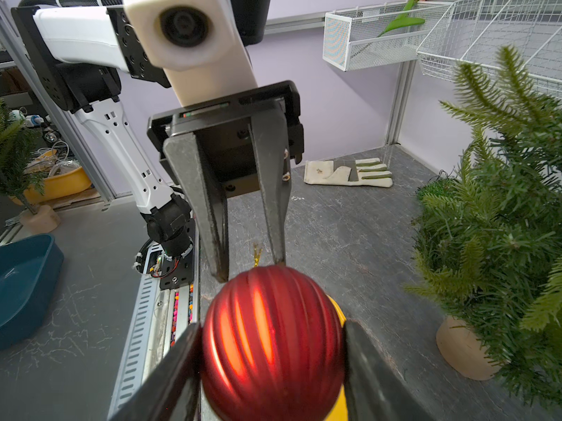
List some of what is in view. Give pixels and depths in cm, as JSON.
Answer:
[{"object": "ribbed red ornament", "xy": [272, 343], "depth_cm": 7.2}]

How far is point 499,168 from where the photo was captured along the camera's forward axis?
22.6 centimetres

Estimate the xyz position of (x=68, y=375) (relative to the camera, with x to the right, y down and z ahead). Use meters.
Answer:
(-0.367, 0.264, 0.391)

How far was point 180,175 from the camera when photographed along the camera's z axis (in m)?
0.130

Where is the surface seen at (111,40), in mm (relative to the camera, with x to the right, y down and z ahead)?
(-173, -161, 226)

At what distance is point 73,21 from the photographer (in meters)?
0.240

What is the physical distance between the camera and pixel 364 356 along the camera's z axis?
7.0cm

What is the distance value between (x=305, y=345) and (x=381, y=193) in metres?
0.675

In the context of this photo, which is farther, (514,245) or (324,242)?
(324,242)

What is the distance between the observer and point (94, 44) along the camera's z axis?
242 mm

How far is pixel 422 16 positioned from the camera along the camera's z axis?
2.057 feet

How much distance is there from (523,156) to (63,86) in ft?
1.760

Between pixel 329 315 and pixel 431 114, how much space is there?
0.841m

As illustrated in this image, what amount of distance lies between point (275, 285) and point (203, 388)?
1.46 inches

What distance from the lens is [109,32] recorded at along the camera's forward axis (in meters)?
0.223

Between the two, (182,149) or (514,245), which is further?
(514,245)

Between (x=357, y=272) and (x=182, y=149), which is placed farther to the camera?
(x=357, y=272)

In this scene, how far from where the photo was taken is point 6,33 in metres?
0.469
